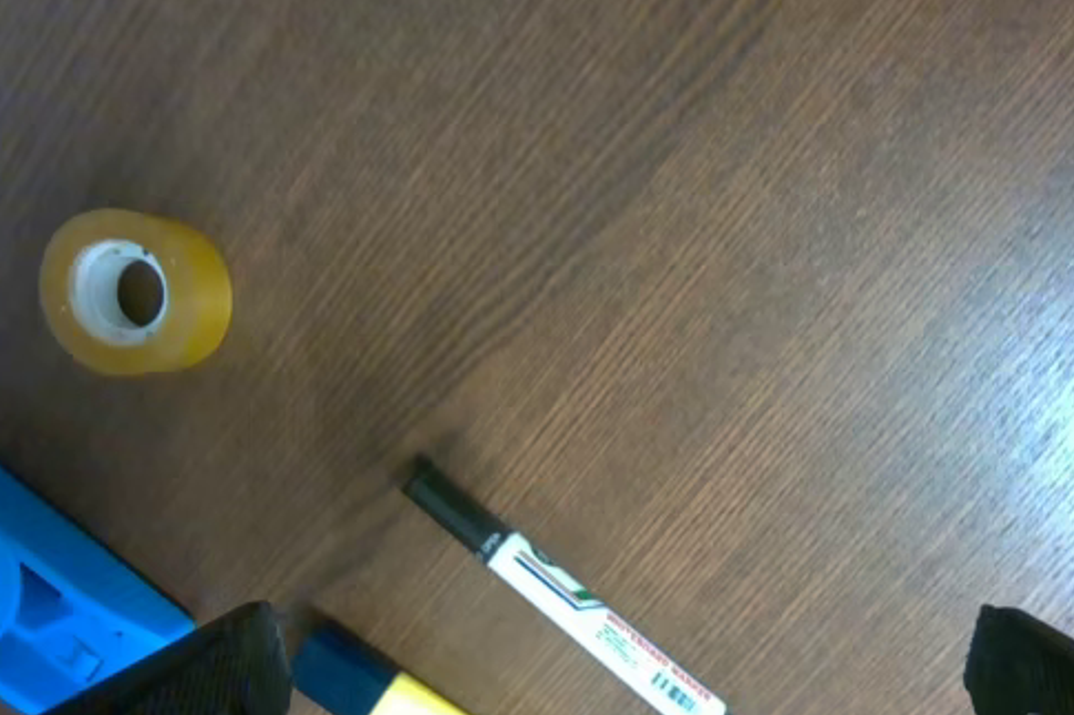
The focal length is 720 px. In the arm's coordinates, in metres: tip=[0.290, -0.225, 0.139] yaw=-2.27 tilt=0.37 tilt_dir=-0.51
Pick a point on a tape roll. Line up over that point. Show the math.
Tape roll: at (116, 246)
Where the gripper would land: (668, 453)
Error right in the picture ≈ -0.183 m
Error up in the picture ≈ 0.070 m
Picture right, in the arm's axes = (cos(yaw), sin(yaw)) = (cos(-2.27), sin(-2.27)) = (-0.644, -0.765)
Picture up, in the arm's axes = (-sin(yaw), cos(yaw)) = (0.765, -0.644)
Move = error right × picture right + error up × picture up = -0.183 × (-0.644, -0.765) + 0.070 × (0.765, -0.644) = (0.171, 0.095) m
New position = tip + move = (0.290, -0.225) + (0.171, 0.095) = (0.461, -0.130) m
Distance to move = √(0.171² + 0.095²) = 0.196 m
Lined up before moving (within 0.02 m)? 0.196 ≥ 0.02, so no
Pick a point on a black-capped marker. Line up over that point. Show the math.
Black-capped marker: at (667, 687)
Where the gripper would land: (668, 453)
Error right in the picture ≈ 0.000 m
Error up in the picture ≈ -0.075 m
Picture right, in the arm's axes = (cos(yaw), sin(yaw)) = (cos(-2.27), sin(-2.27)) = (-0.644, -0.765)
Picture up, in the arm's axes = (-sin(yaw), cos(yaw)) = (0.765, -0.644)
Move = error right × picture right + error up × picture up = 0.000 × (-0.644, -0.765) + (-0.075) × (0.765, -0.644) = (-0.057, 0.048) m
New position = tip + move = (0.290, -0.225) + (-0.057, 0.048) = (0.233, -0.177) m
Distance to move = √((-0.057)² + 0.048²) = 0.075 m
Lined up before moving (within 0.02 m)? 0.075 ≥ 0.02, so no
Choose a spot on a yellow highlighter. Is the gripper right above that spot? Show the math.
Yellow highlighter: at (386, 705)
Where the gripper would land: (668, 453)
Error right in the picture ≈ -0.095 m
Error up in the picture ≈ -0.085 m
Picture right, in the arm's axes = (cos(yaw), sin(yaw)) = (cos(-2.27), sin(-2.27)) = (-0.644, -0.765)
Picture up, in the arm's axes = (-sin(yaw), cos(yaw)) = (0.765, -0.644)
Move = error right × picture right + error up × picture up = -0.095 × (-0.644, -0.765) + (-0.085) × (0.765, -0.644) = (-0.004, 0.127) m
New position = tip + move = (0.290, -0.225) + (-0.004, 0.127) = (0.286, -0.098) m
Distance to move = √((-0.004)² + 0.127²) = 0.127 m
Lined up (within 0.02 m)? 0.127 ≥ 0.02, so no
